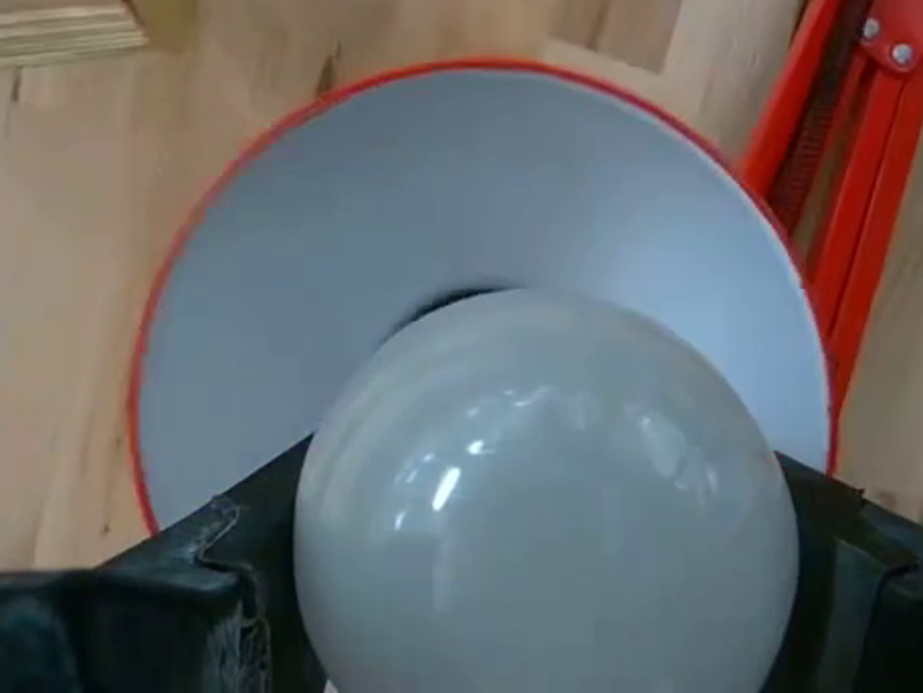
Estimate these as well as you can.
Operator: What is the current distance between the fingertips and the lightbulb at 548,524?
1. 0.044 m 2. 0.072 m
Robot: 1
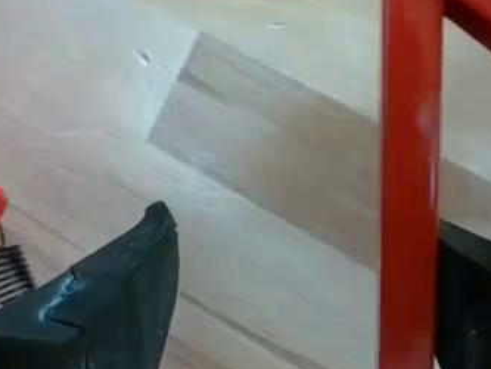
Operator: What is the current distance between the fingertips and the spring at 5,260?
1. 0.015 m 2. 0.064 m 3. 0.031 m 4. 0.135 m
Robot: 4
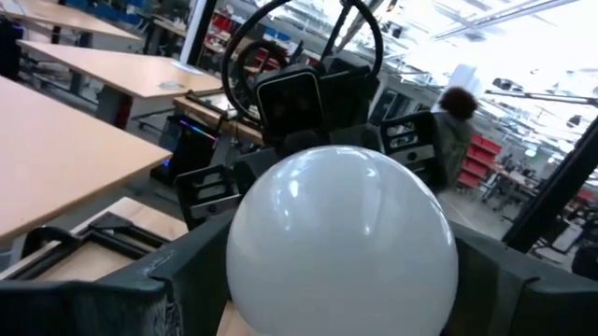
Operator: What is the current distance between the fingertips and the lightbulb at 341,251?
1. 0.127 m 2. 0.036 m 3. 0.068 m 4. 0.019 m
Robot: 2
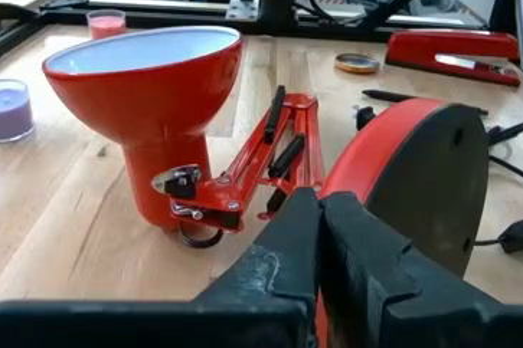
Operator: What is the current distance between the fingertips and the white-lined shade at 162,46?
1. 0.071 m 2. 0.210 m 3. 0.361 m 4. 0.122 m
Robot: 2
